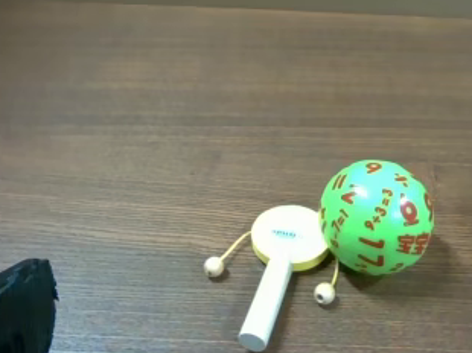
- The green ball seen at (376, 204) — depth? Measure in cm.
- 26.2 cm
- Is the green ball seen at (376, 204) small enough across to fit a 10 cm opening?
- yes
